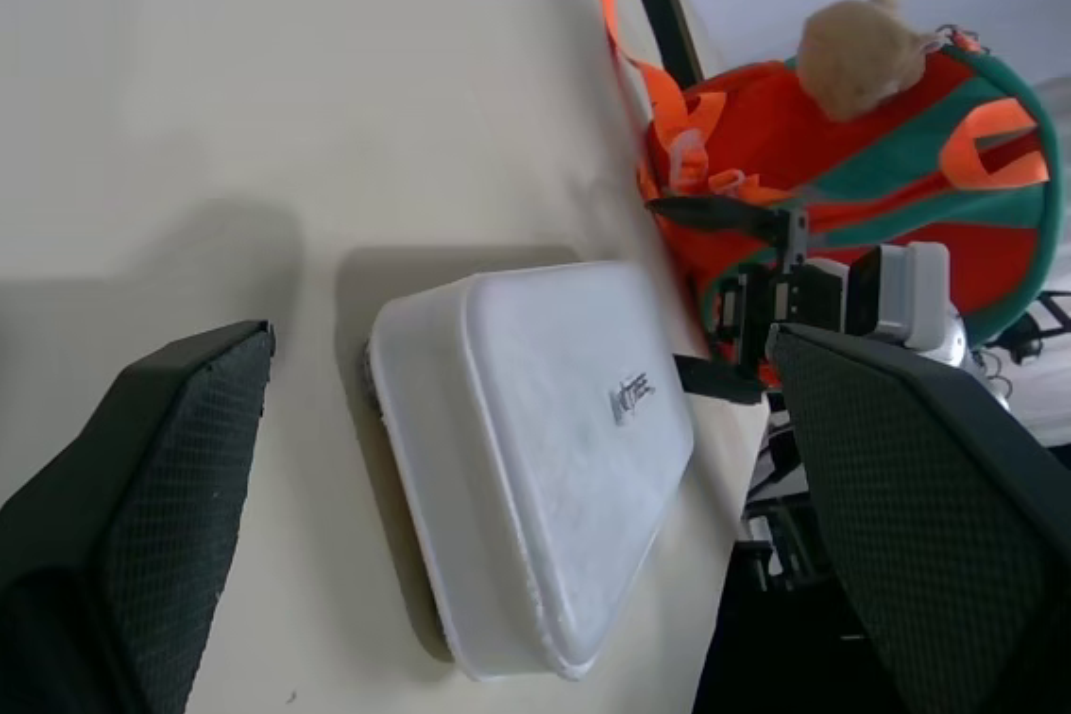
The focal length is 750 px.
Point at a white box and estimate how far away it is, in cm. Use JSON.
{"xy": [531, 401], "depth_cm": 15.5}
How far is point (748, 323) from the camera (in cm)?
37.1
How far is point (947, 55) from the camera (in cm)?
44.5
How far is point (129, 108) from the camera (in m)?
0.123
